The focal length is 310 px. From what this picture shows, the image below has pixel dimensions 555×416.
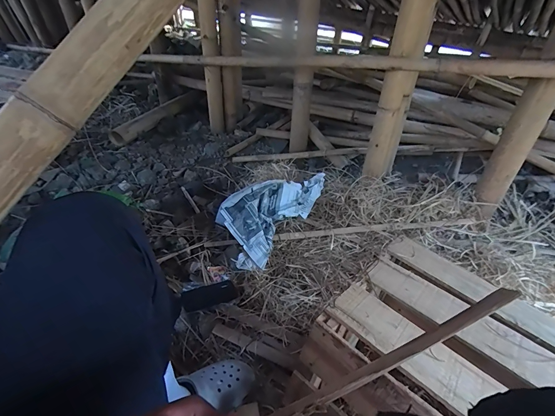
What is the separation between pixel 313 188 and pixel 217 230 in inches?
16.18

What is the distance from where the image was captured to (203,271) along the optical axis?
1018 mm

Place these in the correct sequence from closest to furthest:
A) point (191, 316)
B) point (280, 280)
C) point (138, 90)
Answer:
point (191, 316), point (280, 280), point (138, 90)

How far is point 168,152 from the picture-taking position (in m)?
1.523

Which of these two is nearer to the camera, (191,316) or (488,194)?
(191,316)

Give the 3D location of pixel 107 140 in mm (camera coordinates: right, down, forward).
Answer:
(-832, -332, 1499)

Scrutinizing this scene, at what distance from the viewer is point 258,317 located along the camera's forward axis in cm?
88.2

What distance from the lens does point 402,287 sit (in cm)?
53.2

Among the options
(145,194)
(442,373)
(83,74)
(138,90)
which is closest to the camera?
(83,74)

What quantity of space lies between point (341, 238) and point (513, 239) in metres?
0.607

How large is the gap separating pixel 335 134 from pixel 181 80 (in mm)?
1092

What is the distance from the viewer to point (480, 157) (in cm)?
162.6

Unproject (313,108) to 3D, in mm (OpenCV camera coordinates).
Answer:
(203, -558, 1724)

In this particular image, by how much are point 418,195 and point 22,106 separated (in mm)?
1192

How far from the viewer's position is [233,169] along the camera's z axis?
5.003 ft

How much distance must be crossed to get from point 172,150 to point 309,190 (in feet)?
2.493

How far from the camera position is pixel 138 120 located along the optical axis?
1570mm

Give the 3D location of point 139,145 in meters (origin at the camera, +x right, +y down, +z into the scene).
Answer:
(-0.724, -0.329, 1.602)

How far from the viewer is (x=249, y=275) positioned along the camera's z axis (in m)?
1.009

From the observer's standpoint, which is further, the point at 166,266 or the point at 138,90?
the point at 138,90

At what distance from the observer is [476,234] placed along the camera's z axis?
3.622 ft

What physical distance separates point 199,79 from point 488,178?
1.772 metres

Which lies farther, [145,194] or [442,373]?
[145,194]
